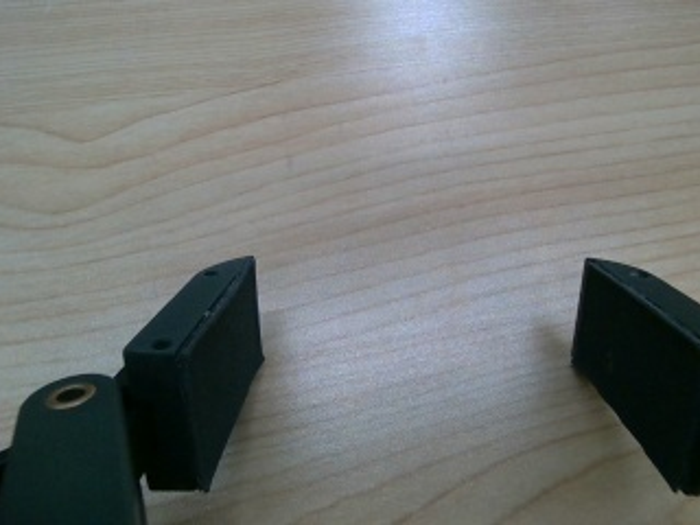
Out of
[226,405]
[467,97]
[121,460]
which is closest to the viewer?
[121,460]

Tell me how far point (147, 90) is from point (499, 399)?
0.135 metres

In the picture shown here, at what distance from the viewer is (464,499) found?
3.56 inches

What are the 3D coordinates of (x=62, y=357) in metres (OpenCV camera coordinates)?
(-0.064, 0.021, 0.109)

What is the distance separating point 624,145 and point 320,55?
96 millimetres

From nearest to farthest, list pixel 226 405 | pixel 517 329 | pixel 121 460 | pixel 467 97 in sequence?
pixel 121 460 < pixel 226 405 < pixel 517 329 < pixel 467 97

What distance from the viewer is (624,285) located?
0.249ft

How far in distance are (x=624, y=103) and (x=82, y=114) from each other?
6.40 inches

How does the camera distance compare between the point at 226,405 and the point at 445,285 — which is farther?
the point at 445,285

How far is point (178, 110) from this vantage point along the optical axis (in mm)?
145

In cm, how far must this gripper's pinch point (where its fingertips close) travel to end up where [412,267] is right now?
0.7

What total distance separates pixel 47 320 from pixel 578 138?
0.145m

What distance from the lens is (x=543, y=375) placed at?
0.334 feet

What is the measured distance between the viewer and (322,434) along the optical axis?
0.322 feet

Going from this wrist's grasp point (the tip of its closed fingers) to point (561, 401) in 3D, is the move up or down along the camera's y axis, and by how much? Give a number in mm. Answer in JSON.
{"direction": "down", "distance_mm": 22}

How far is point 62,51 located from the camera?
160 mm

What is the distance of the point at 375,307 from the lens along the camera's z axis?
0.365 feet

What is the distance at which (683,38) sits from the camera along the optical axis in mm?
150

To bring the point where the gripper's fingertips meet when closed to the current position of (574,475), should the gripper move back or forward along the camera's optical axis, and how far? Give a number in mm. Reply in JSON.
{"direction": "back", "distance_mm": 21}

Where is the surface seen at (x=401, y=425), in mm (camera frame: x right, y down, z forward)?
(11, 34, 98)

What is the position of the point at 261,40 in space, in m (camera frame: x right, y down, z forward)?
(-0.029, -0.073, 0.158)

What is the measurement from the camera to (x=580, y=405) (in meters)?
0.098

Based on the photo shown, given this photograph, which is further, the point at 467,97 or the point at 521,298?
the point at 467,97

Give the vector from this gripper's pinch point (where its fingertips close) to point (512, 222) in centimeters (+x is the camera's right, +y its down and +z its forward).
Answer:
(2.6, -1.8, 0.8)

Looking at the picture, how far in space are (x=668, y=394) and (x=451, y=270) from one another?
0.057m

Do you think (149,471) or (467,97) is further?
(467,97)

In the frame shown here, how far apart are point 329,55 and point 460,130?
5.1cm
